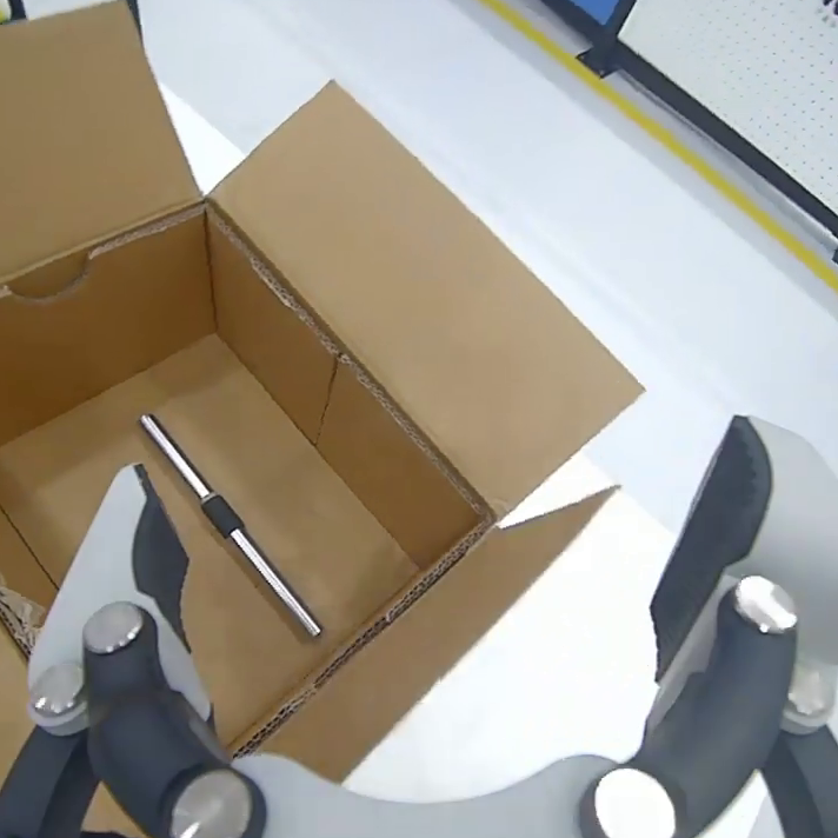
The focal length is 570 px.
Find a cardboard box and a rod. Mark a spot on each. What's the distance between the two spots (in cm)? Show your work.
Cardboard box: at (15, 270), depth ~ 33.1 cm
Rod: at (214, 506), depth ~ 44.2 cm
Difference across the image ~ 18.0 cm
Depth difference = 44.2 - 33.1 = 11.1 cm
Total distance = sqrt(difference across the image**2 + depth difference**2) = sqrt(18.0**2 + 11.1**2) = 21.1 cm
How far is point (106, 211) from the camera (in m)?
0.36
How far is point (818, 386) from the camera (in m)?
1.74
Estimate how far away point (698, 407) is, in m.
1.54
